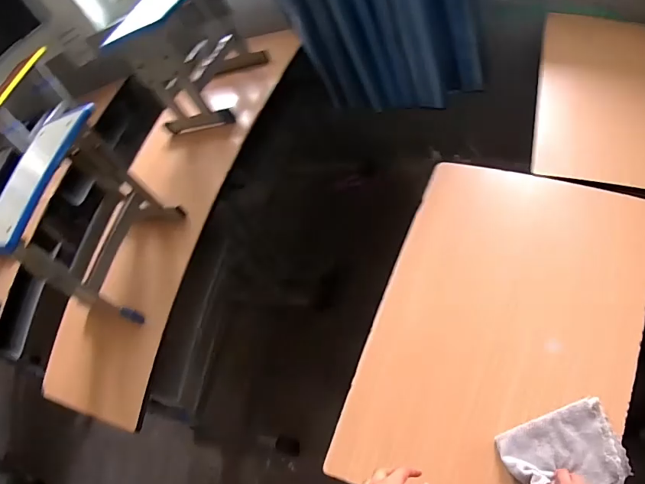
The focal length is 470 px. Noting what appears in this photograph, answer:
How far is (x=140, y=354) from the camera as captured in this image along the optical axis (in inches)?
39.04

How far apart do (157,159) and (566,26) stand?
3.826 ft

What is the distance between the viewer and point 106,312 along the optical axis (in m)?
1.10

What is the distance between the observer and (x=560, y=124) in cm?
88.0

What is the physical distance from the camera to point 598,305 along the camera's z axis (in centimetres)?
67.0

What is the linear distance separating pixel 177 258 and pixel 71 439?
53.57 inches

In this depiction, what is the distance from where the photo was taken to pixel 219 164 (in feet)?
3.99

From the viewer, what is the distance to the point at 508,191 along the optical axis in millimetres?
843

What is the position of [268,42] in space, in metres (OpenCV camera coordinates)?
(-0.201, -0.646, 1.425)

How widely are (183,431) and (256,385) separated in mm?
369

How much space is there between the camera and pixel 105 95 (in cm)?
185.1

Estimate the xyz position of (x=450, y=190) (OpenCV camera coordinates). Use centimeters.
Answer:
(24.5, -10.4, 89.6)

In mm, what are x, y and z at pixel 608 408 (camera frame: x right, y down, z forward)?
(429, 241, 582)

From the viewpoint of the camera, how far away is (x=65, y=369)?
106.4 cm

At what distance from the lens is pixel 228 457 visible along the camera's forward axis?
153.9 centimetres
